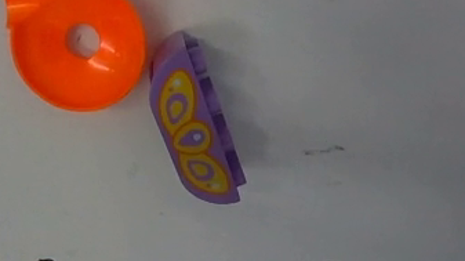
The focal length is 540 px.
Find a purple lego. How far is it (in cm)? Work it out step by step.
Position in the image: (186, 108)
Opposite edges: (164, 41), (219, 203)
Size in pixels = sqrt((219 - 164)**2 + (203 - 41)**2) = 171 px
Actual size ~ 6.4 cm
Depth = focal length * actual size / size in pixels = 540 * 6.4 / 171 = 20.2 cm
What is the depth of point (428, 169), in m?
0.25
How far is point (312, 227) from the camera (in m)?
0.26
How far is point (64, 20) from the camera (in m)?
0.19
